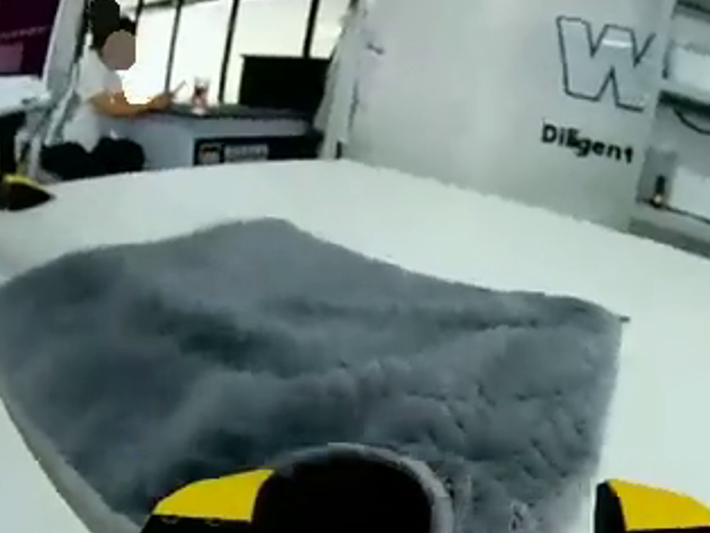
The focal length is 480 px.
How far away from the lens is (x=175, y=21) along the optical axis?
4.668 meters

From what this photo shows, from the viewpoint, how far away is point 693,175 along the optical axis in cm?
176.9

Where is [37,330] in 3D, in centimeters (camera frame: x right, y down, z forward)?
(-19.5, 3.8, 24.2)

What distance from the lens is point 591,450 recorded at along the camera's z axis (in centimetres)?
20.6

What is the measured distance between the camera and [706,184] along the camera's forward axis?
5.708 feet

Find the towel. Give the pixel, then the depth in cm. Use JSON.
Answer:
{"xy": [288, 346], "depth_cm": 27.0}

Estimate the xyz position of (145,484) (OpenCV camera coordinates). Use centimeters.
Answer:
(-8.6, 8.5, 16.4)

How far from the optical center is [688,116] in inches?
77.22

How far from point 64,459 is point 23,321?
0.123 metres

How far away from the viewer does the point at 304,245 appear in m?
0.461

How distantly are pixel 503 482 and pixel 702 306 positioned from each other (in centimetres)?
46.7

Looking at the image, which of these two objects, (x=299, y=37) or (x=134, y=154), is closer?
(x=134, y=154)

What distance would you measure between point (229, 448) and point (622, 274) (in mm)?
550

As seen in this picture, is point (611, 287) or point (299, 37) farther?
point (299, 37)

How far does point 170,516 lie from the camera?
83 millimetres

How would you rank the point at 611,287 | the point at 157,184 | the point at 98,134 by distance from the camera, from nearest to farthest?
the point at 611,287
the point at 157,184
the point at 98,134

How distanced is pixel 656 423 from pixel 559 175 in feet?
8.148

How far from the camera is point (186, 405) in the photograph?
0.699ft
